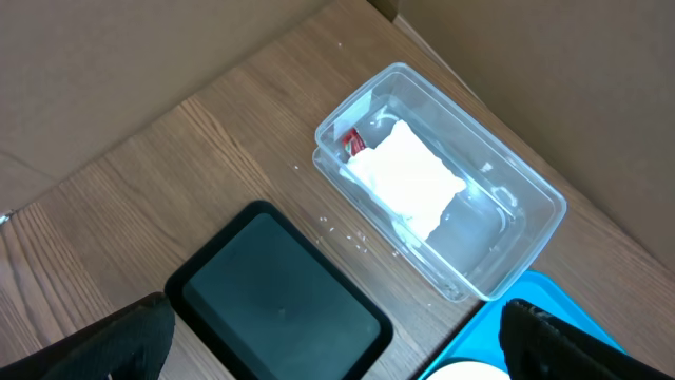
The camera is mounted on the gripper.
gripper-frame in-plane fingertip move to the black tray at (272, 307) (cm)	left 9.4, down 28.7
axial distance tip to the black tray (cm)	29.0
